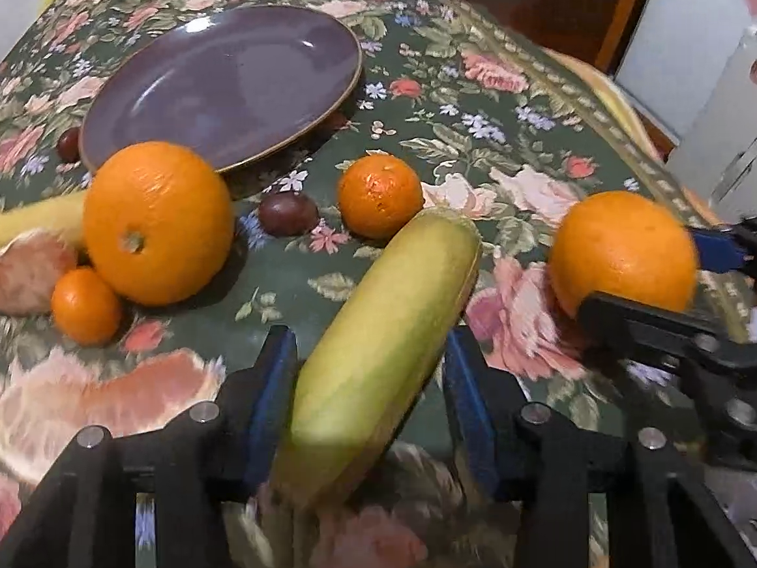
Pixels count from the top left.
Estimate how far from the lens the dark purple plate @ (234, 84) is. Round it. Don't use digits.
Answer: ten inches
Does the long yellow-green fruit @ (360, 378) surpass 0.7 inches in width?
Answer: yes
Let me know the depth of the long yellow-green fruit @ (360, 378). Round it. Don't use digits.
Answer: four inches
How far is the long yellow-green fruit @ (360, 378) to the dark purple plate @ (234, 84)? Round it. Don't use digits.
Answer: nine inches
